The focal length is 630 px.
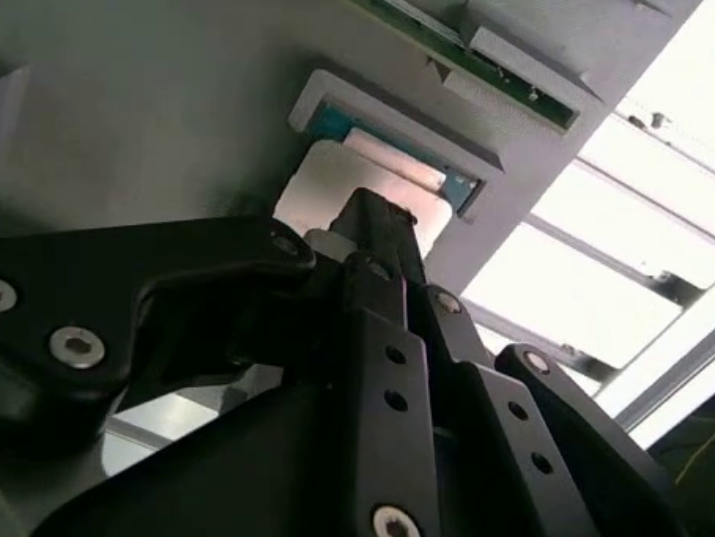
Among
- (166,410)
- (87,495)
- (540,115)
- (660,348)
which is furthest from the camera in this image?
(166,410)

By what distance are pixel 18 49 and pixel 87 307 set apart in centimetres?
12.0

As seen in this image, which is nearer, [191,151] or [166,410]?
[191,151]

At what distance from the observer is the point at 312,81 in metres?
0.152

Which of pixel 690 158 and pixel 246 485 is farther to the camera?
pixel 690 158

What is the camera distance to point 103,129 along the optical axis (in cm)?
17.2

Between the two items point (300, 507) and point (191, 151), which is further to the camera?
point (191, 151)

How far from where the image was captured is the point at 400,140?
16.3cm

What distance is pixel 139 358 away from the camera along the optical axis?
94 mm

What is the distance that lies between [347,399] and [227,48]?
4.49 inches

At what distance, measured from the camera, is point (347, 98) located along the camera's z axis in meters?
0.155

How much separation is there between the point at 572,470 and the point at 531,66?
8.6 cm

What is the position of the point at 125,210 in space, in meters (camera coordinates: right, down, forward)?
(-0.070, -0.018, 0.186)

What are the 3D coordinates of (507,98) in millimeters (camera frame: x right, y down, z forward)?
(33, -38, 139)

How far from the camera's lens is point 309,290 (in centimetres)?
11.2

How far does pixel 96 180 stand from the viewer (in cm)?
18.1

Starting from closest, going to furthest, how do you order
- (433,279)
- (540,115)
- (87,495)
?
1. (87,495)
2. (540,115)
3. (433,279)

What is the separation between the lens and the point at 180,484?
0.065 metres

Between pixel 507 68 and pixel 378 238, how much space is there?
0.048 m

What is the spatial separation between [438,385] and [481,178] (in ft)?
0.249

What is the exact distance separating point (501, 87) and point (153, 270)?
0.295 ft

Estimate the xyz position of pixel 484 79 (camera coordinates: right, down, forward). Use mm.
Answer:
(28, -42, 138)

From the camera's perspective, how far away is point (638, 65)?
0.529ft
